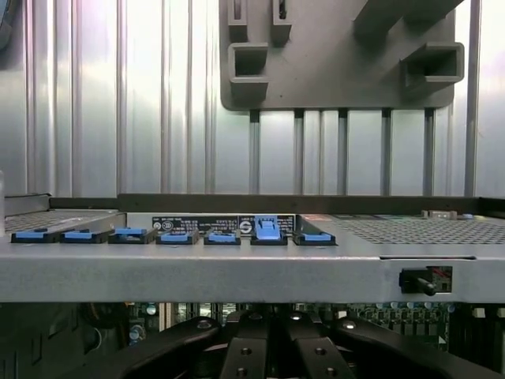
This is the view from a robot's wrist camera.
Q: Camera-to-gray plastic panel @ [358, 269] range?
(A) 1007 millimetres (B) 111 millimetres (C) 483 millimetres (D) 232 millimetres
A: B
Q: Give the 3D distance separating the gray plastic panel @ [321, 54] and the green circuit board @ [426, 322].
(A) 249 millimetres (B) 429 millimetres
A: A
